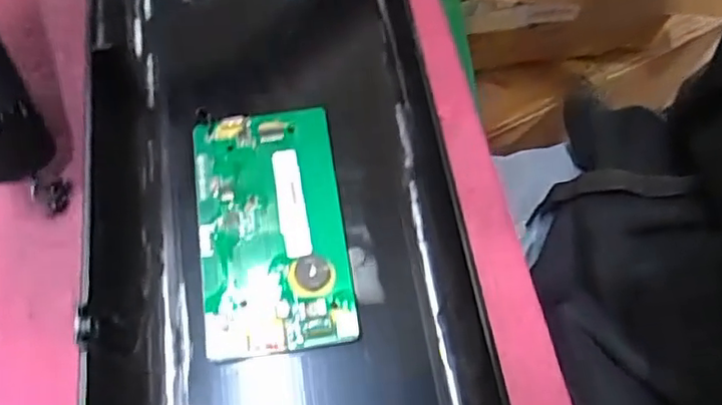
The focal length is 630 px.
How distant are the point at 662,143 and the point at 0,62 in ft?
1.294

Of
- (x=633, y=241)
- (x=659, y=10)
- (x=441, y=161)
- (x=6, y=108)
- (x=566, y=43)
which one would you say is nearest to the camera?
(x=6, y=108)

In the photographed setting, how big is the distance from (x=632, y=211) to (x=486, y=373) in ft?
0.764

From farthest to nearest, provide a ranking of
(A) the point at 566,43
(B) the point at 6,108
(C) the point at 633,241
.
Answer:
(A) the point at 566,43 → (C) the point at 633,241 → (B) the point at 6,108

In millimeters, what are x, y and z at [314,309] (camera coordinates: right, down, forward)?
(-19, 43, 251)

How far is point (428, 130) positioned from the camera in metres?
0.288

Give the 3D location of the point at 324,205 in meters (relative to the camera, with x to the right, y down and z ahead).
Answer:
(-0.016, 0.001, 0.274)

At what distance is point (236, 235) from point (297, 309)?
42mm

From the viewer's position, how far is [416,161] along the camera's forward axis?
11.07 inches

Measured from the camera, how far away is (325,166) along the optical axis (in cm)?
28.1

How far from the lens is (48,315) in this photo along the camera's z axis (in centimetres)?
26.0

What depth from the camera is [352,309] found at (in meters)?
0.251

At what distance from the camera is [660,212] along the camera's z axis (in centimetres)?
41.5

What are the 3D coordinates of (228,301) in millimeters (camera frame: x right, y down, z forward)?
(-54, 40, 254)

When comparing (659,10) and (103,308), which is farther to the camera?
(659,10)

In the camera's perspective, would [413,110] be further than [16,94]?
Yes

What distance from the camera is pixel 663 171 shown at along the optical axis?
1.419ft

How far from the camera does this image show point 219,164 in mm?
278

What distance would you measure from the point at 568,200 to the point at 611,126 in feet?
0.198

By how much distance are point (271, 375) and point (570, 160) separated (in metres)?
0.339

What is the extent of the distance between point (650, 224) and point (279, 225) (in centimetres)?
27.2

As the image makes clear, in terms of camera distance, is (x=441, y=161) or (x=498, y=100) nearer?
(x=441, y=161)

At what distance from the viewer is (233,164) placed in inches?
10.97
